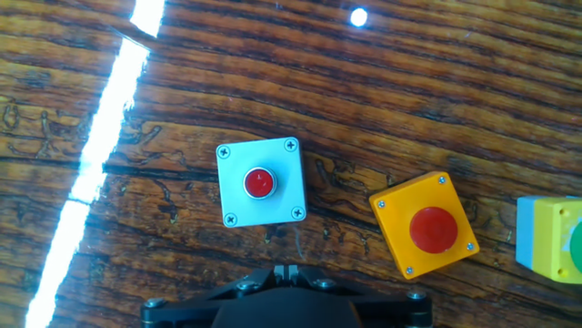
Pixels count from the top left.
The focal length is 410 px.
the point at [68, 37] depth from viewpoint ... 45.3 cm
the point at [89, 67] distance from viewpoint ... 45.2 cm
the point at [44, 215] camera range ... 45.5 cm
